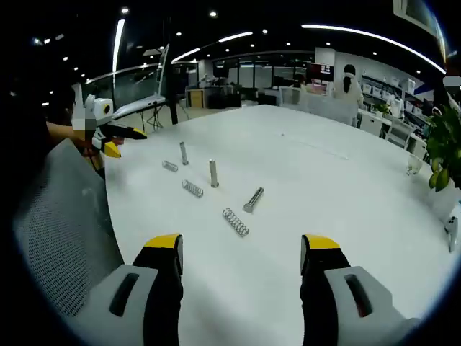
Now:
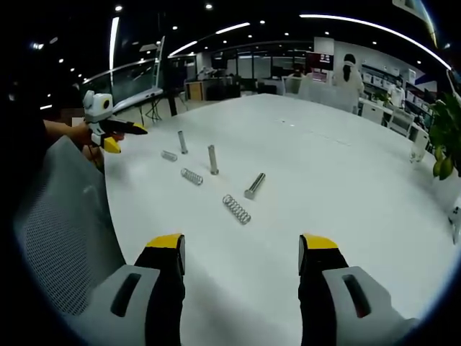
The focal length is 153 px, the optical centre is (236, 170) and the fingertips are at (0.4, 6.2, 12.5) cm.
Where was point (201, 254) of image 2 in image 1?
[200, 266]
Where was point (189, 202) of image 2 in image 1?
[190, 214]
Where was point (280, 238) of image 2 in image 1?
[279, 250]
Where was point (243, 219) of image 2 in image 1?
[242, 232]
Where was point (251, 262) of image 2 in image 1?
[249, 274]
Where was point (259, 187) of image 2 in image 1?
[258, 201]
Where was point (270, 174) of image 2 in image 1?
[269, 187]
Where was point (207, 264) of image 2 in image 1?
[206, 277]
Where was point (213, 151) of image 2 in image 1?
[214, 165]
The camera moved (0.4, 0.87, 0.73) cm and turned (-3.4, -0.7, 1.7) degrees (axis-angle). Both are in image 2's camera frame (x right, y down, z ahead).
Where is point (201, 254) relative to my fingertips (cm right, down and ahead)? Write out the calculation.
In image 1: (200, 266)
Lens distortion: too large to triangulate
Depth ≈ 16.4 cm
Right of the camera ≈ -4.3 cm
Down from the camera ≈ 10.3 cm
Offset = (right, down, depth) - fingertips = (-4.3, 10.3, 16.4) - (0.4, 6.2, 12.5) = (-4.7, 4.1, 3.9) cm
Between the fingers? no
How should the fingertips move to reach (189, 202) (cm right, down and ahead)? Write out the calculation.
In image 1: (190, 214)
Lens distortion: small
Without the rotation = (190, 214) rotated by (3.4, 0.7, -1.7) degrees = (194, 205)
Shift in x = 194 - 189 = 5 px, too small to triangulate
Depth ≈ 23.7 cm
Right of the camera ≈ -7.6 cm
Down from the camera ≈ 5.3 cm
Offset = (right, down, depth) - fingertips = (-7.6, 5.3, 23.7) - (0.4, 6.2, 12.5) = (-8.0, -0.9, 11.2) cm
Between the fingers? no
